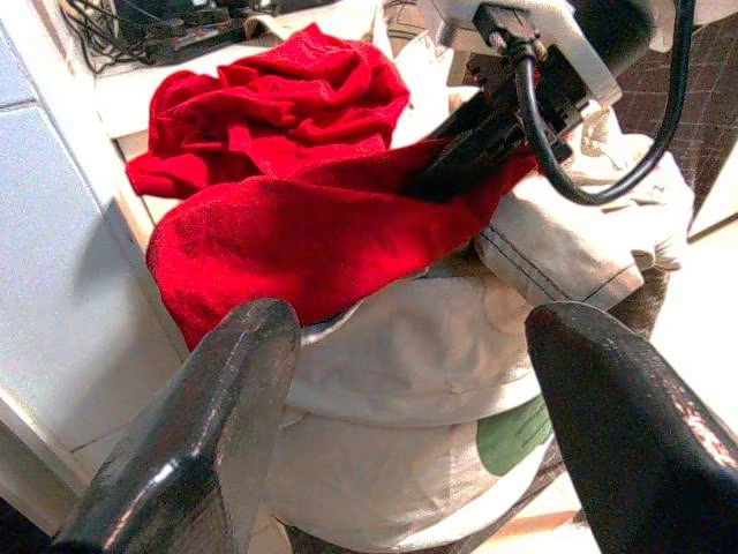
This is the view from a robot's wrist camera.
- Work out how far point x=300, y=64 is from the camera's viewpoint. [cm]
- 36.7 centimetres.
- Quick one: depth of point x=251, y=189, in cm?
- 25.1 centimetres.
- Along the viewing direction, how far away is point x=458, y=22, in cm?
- 19.4 centimetres.
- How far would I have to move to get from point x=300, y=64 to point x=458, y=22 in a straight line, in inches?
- 8.1 inches.
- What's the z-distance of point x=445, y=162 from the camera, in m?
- 0.240 metres.
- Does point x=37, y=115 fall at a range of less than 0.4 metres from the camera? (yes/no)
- Yes.
